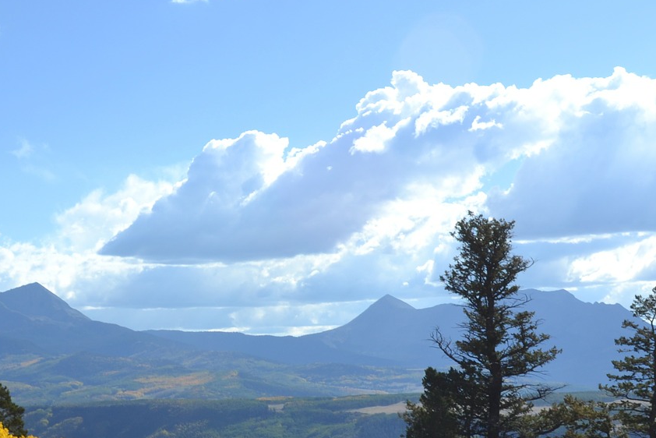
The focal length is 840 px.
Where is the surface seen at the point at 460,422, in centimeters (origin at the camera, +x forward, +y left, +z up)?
(3280, -512, -798)

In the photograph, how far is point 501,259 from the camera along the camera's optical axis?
1342 inches

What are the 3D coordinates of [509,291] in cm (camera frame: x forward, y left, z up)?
(3365, -701, -295)

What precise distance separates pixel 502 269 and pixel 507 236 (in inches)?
51.0

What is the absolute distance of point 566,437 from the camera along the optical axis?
3106cm

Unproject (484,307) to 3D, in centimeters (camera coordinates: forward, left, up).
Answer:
(3366, -605, -357)

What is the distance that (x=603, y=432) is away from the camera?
38.3 m

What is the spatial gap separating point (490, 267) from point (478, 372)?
4.16 meters

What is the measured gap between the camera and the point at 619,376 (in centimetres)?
3773

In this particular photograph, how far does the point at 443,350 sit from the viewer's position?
3169 cm

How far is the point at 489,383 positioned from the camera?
32.6 metres

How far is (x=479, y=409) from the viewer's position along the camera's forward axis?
3262cm

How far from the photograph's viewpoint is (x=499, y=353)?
33.0m

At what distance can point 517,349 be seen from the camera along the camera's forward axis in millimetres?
32891
